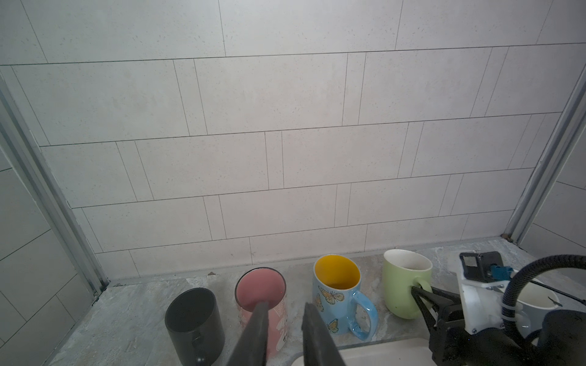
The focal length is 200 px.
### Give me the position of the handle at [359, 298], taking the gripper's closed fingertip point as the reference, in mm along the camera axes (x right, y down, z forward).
(126, 109, 243)

